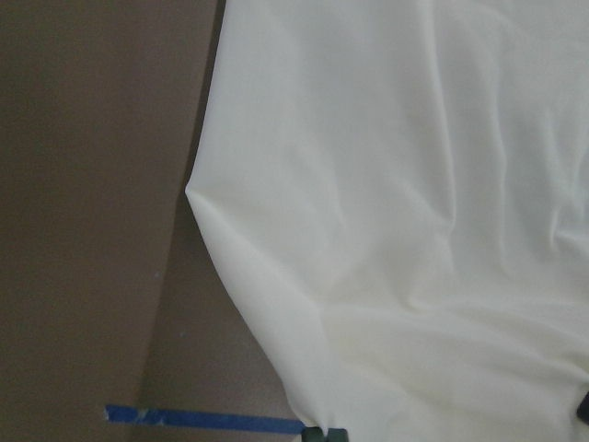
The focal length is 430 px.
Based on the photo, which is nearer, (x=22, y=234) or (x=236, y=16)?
(x=22, y=234)

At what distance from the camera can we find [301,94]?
287 millimetres

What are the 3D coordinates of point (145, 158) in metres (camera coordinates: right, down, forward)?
(-0.090, -0.039, 0.259)

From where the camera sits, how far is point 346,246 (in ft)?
0.964

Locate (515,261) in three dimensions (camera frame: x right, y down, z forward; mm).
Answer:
(175, 30, 338)

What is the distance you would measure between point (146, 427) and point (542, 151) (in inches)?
13.92

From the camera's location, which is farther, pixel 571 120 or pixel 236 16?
pixel 571 120

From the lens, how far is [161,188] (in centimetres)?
26.2

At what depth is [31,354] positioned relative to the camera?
0.250m

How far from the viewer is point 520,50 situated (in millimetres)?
338

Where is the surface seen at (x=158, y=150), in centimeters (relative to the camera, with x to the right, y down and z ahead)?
(-8.3, -4.4, 26.1)

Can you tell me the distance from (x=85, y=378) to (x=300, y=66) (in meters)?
0.239

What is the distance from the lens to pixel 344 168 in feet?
0.977

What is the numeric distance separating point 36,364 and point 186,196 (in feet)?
0.432

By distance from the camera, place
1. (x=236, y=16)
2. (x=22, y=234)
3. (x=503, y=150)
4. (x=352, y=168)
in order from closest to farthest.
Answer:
(x=22, y=234) → (x=236, y=16) → (x=352, y=168) → (x=503, y=150)

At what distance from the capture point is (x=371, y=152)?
0.990ft

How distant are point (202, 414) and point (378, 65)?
0.263 meters

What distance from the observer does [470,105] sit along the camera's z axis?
1.060 feet

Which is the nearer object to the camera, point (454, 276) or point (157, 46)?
point (157, 46)

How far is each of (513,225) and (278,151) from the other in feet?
0.652

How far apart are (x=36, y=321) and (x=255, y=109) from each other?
18.3 cm

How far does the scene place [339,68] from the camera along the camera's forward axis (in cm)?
29.3

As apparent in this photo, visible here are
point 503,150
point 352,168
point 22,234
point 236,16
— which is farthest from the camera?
point 503,150
